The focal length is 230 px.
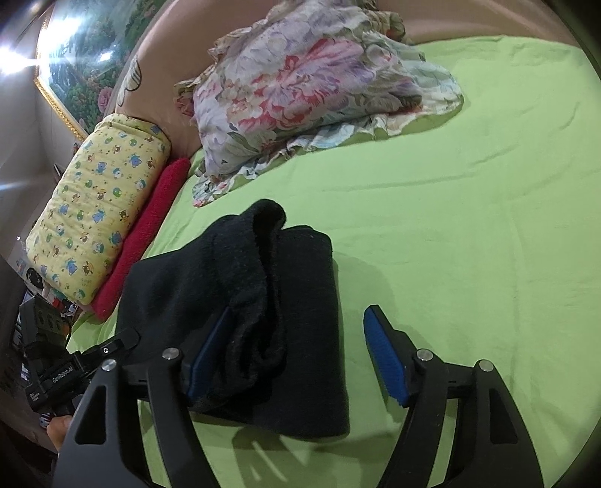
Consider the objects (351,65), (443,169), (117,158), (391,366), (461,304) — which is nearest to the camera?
(391,366)

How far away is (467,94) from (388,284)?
234mm

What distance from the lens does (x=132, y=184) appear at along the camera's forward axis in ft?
1.476

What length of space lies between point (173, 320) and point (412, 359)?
138mm

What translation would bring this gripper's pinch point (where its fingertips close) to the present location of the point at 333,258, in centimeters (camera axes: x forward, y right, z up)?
(3.8, 2.5, 2.8)

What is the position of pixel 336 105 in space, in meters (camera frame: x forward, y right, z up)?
(0.228, 0.044, 0.163)

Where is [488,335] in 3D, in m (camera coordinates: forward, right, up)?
(0.080, 0.095, -0.044)

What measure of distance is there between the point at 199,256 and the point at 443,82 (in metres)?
0.309

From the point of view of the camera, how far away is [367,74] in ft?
0.646

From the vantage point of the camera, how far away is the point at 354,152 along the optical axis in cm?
22.3

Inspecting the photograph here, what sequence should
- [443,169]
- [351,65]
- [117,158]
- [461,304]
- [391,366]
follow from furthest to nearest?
[117,158]
[351,65]
[443,169]
[461,304]
[391,366]

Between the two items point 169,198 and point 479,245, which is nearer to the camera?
point 479,245

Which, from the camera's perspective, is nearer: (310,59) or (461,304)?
(461,304)

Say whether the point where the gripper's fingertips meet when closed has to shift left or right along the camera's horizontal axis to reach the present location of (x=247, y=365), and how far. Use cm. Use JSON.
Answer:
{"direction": "left", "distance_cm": 2.6}

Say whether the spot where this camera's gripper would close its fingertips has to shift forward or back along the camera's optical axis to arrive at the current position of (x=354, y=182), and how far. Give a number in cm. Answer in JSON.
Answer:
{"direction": "forward", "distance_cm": 7.1}

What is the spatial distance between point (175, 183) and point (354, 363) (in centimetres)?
55.0

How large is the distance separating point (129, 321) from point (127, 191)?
0.427 metres

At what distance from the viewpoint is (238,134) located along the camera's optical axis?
0.297 meters

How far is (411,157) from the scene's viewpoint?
177 millimetres

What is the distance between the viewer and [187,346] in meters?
0.078

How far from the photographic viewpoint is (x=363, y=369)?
11.3 centimetres

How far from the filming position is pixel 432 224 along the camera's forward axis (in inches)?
5.34

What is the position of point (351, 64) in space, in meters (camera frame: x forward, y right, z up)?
(0.197, 0.061, 0.209)

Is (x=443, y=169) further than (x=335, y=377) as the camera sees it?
Yes

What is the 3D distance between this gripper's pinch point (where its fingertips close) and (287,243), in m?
0.041

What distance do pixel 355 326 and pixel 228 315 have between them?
0.244 ft

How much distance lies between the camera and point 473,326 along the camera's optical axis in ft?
0.290
